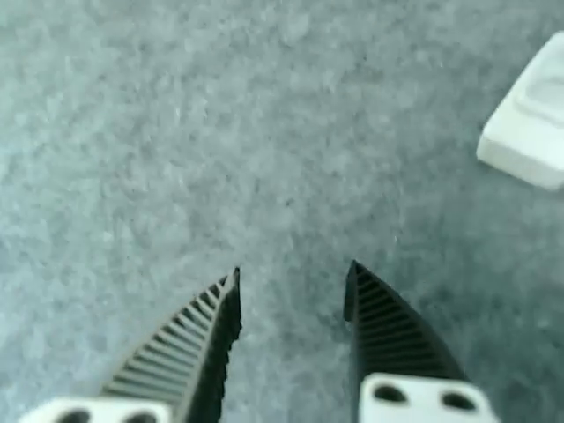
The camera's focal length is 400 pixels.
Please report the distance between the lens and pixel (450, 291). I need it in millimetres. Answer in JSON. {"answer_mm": 169}
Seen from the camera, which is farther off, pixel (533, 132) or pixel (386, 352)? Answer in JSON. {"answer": "pixel (533, 132)"}
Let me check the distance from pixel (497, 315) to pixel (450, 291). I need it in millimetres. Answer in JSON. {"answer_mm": 20}
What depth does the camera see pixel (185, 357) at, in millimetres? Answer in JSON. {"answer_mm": 89}
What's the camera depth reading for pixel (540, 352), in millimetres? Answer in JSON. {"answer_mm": 159}
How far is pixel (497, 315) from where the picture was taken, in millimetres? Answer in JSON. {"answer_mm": 164}
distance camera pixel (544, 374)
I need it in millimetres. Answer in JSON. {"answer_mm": 157}
